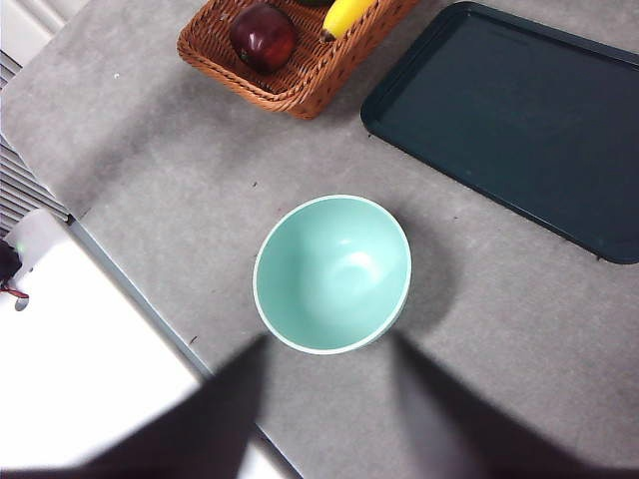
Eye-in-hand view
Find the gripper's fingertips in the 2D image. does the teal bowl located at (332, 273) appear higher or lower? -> The teal bowl located at (332, 273) is higher in the 2D image.
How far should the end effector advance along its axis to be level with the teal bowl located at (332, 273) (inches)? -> For the fingertips to be even with the teal bowl, the arm must advance 9.5 inches.
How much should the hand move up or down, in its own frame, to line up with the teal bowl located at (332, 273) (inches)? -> In gripper coordinates, the vertical correction needed to align with the teal bowl located at (332, 273) is 3.7 inches down.
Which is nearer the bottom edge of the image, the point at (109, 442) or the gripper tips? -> The point at (109, 442) is closer to the bottom edge than the gripper tips.
